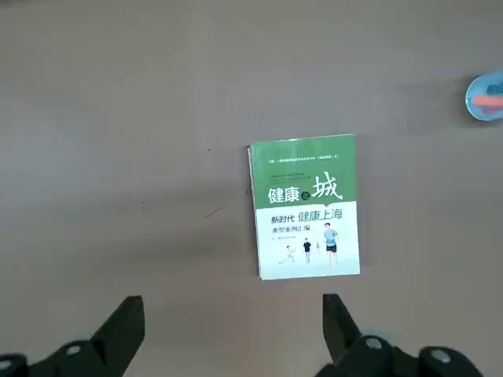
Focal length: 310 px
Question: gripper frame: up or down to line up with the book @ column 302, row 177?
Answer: up

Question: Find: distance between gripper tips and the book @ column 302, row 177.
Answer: approx. 376 mm

